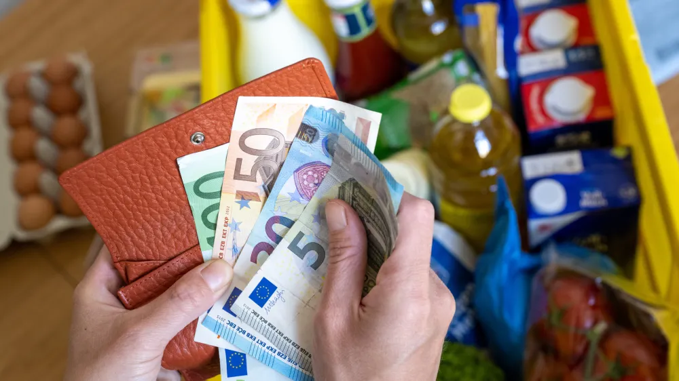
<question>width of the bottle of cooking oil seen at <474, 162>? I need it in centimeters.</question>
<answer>7.0 centimeters</answer>
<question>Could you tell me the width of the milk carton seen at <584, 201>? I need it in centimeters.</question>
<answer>8.3 centimeters</answer>
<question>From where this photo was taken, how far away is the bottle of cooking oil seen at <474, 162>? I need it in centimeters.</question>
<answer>61.1 centimeters</answer>
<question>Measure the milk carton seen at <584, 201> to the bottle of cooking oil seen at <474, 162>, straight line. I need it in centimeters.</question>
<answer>9.0 centimeters</answer>
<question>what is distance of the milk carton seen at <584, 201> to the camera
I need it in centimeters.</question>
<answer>57.9 centimeters</answer>
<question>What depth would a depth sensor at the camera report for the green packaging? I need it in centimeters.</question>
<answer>66.2 centimeters</answer>
